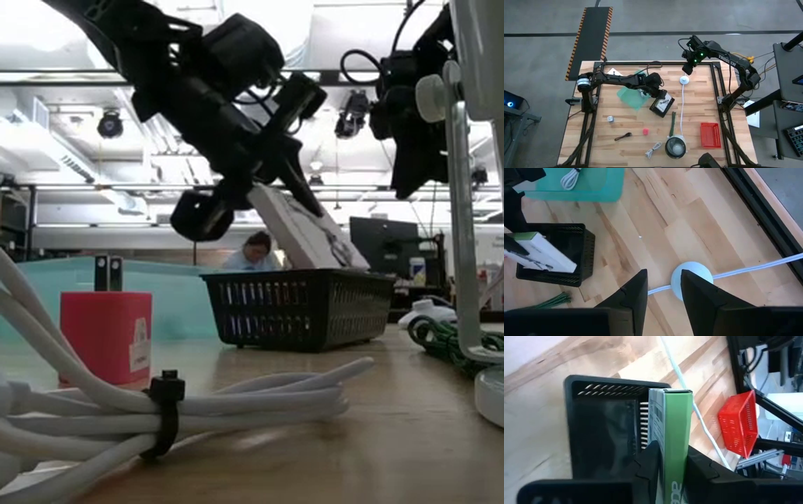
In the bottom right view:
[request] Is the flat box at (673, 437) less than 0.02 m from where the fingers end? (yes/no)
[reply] no
